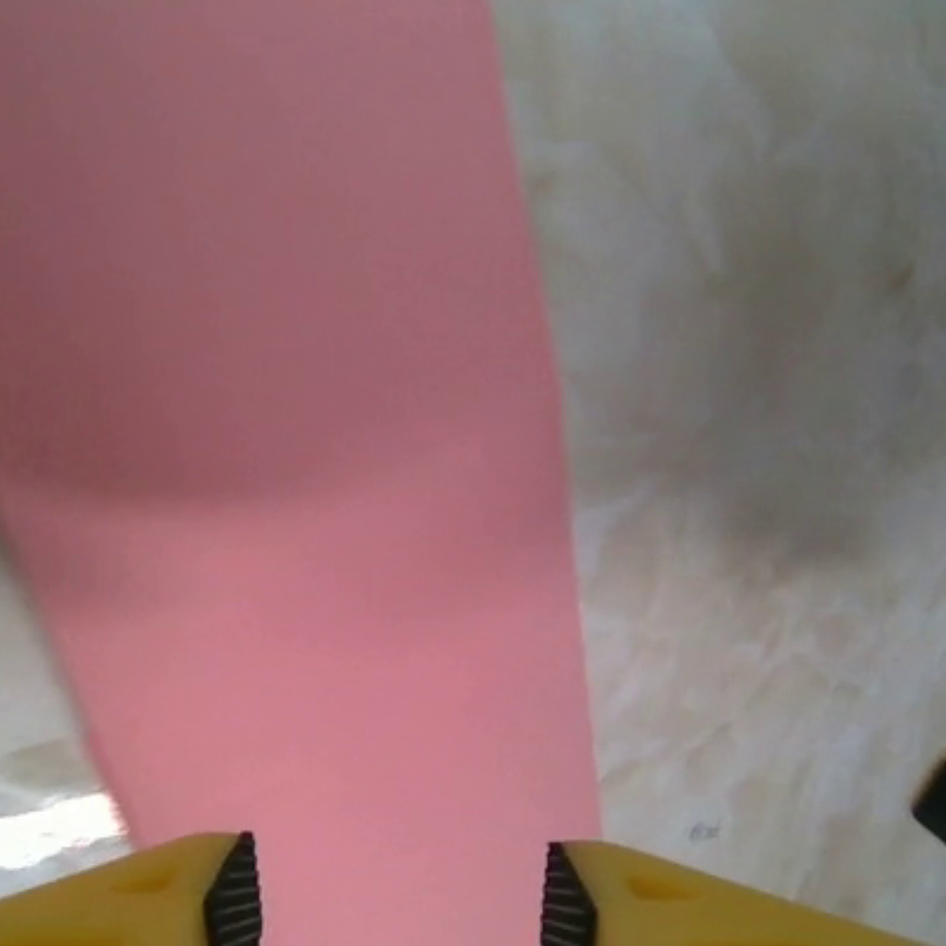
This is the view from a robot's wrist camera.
### With depth held fixed, what translation aligns the gripper with the paper at <293, 442>?
left 1.7 cm, then up 2.4 cm

### What's the approach distance from the fingertips to the paper at <293, 442>?
roughly 6.3 cm

